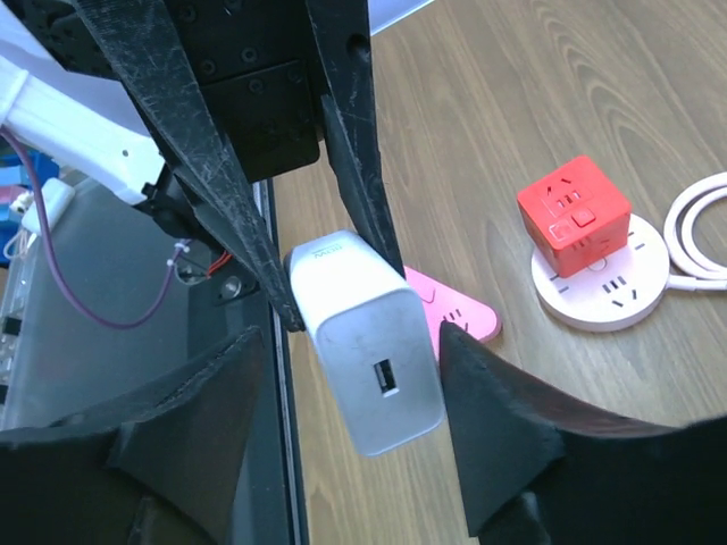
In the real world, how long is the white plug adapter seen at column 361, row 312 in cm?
7.4cm.
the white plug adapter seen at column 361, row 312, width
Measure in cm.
Something like 3.1cm.
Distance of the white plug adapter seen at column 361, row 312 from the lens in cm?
Roughly 12.1cm.
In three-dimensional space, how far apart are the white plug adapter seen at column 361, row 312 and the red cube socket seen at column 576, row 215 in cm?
It's about 25.2cm.
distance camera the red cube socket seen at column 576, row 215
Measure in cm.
It's roughly 31.7cm from the lens.
